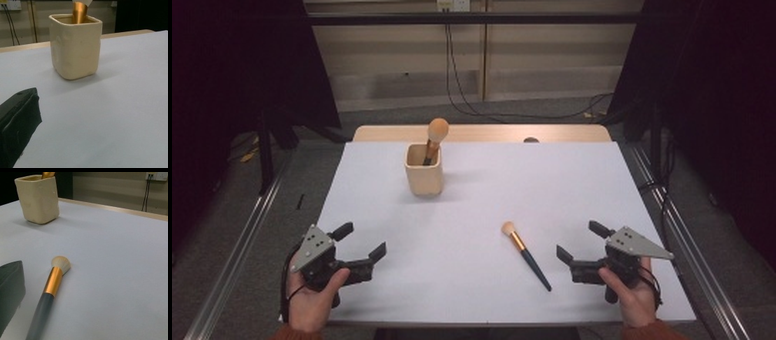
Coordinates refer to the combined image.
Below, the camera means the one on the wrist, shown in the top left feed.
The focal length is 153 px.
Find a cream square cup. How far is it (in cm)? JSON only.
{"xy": [75, 45], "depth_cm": 25.7}
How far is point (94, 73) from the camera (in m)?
0.321
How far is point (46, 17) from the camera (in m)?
1.438
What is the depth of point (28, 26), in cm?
137.1
